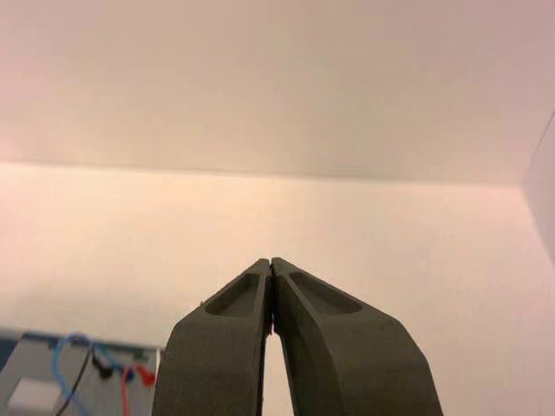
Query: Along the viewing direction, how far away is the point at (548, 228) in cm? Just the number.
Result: 54.6
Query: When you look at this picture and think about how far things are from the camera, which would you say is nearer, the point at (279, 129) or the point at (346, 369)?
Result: point at (346, 369)
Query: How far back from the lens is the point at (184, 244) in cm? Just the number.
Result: 57.5
